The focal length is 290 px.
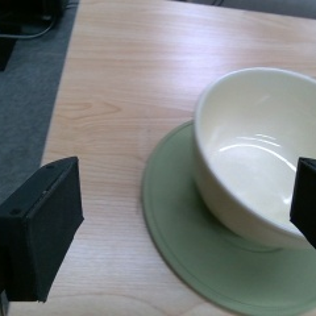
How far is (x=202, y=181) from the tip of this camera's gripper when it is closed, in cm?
5.4

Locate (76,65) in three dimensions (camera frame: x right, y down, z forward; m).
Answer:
(-0.077, -0.088, 0.273)

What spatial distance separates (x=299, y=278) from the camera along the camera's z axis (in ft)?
0.602

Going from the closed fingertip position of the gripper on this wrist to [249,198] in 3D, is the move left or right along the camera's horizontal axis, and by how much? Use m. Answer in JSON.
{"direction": "right", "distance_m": 0.056}

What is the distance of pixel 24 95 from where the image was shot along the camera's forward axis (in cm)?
104.8

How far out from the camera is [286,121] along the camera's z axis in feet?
0.695

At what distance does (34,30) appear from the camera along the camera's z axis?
123.1cm

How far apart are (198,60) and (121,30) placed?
0.090m

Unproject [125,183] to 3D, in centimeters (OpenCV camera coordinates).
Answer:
(-2.3, 1.9, 20.9)

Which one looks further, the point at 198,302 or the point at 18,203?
the point at 198,302

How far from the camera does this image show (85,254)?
17.8 cm

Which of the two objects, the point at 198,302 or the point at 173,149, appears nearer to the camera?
the point at 198,302

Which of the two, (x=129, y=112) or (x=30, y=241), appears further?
(x=129, y=112)

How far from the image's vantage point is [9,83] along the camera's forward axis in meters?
1.069

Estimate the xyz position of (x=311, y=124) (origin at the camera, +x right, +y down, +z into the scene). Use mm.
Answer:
(111, -24, 204)

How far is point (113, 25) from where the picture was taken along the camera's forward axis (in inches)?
12.41

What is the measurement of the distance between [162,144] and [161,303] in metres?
0.114

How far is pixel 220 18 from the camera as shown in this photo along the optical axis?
357 mm

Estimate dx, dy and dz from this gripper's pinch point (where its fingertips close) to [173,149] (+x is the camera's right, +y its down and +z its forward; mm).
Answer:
(1, -14, 113)

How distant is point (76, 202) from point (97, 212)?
4.13 inches

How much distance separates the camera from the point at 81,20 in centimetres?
31.3

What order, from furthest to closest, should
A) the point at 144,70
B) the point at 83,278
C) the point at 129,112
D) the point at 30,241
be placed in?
the point at 144,70 → the point at 129,112 → the point at 83,278 → the point at 30,241

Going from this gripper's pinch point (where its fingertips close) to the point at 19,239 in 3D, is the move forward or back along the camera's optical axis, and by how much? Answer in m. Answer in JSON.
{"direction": "back", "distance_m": 0.050}

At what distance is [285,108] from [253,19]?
215 millimetres

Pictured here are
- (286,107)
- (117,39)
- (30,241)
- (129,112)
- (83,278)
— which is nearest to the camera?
(30,241)

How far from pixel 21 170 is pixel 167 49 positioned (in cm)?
74.2

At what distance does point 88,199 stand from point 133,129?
71 mm
